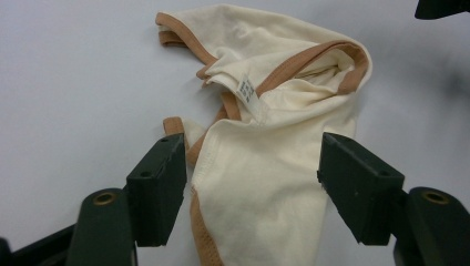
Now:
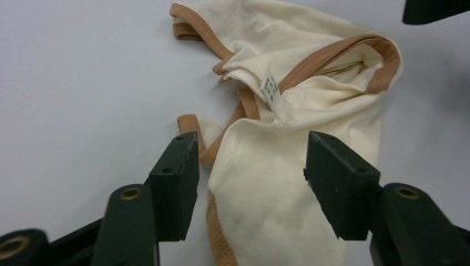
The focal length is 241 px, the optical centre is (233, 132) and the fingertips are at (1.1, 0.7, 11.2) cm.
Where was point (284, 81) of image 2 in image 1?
[263, 84]
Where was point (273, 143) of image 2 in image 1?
[251, 141]
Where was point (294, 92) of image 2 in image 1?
[271, 94]
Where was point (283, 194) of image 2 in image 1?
[260, 188]
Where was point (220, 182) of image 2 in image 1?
[202, 178]
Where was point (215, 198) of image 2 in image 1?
[198, 194]
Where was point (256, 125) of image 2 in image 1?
[235, 125]
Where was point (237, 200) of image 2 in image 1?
[218, 194]
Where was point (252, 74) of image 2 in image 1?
[232, 79]
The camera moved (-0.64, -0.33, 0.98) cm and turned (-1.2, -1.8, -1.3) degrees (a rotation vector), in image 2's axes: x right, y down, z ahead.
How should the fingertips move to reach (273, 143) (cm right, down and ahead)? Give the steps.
Same point in image 1: (251, 141)
Lens distortion: small
Without the rotation = (251, 141) rotated by (1.2, 1.8, 1.3) degrees = (258, 136)
Disparity in x = 258 - 273 = -15 px
Pixels from centre = 258 - 233 = 25 px
Depth = (focal length * move right - pixels from centre * move ahead) / disparity = (241 * (-0.64) - 25 * 0.98) / (-15) = (-154.24 - 24.5) / (-15) = -178.74 / (-15) = 11.9 cm
Right of the camera = (x - centre x) * depth / focal length = (273 - 233) * 11.9 / 241 = 2.0 cm
Down from the camera = (y - centre y) * depth / focal length = (143 - 132) * 11.9 / 241 = 0.5 cm
Offset = (right, down, depth) - fingertips = (2.0, 0.5, 11.9) - (1.1, 0.7, 11.2) = (0.9, -0.2, 0.7) cm
If I closed now, would that point be between the fingertips? maybe
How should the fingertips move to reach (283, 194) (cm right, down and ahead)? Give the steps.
Same point in image 1: (260, 188)
Lens distortion: small
Without the rotation = (260, 188) rotated by (1.2, 1.8, 1.3) degrees = (266, 184)
Disparity in x = 266 - 283 = -17 px
Pixels from centre = 266 - 233 = 33 px
Depth = (focal length * move right - pixels from centre * move ahead) / disparity = (241 * (-0.64) - 33 * 0.98) / (-17) = (-154.24 - 32.34) / (-17) = -186.58 / (-17) = 11.0 cm
Right of the camera = (x - centre x) * depth / focal length = (283 - 233) * 11.0 / 241 = 2.3 cm
Down from the camera = (y - centre y) * depth / focal length = (194 - 132) * 11.0 / 241 = 2.8 cm
Offset = (right, down, depth) - fingertips = (2.3, 2.8, 11.0) - (1.1, 0.7, 11.2) = (1.2, 2.1, -0.2) cm
If I closed now, would that point be between the fingertips? no
